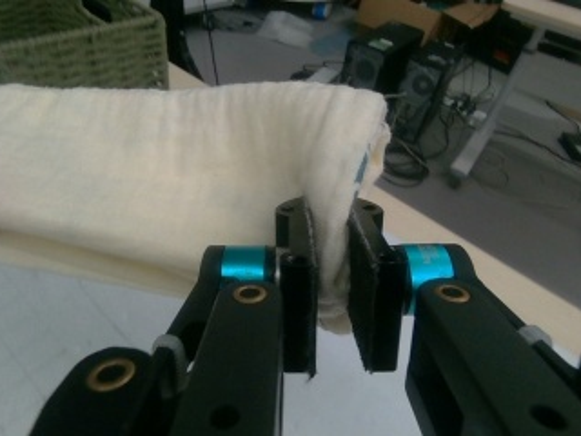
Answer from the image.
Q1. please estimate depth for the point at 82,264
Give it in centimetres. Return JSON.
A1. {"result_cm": 14.1}

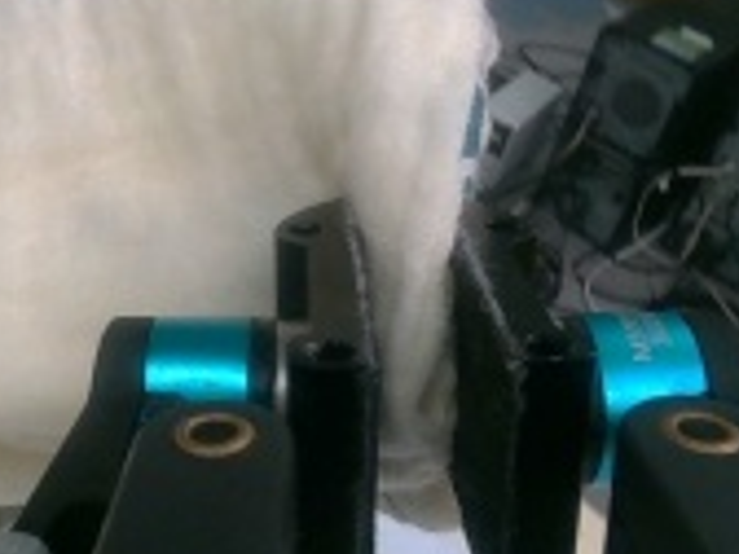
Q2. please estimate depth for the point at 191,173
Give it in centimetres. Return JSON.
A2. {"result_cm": 13.1}

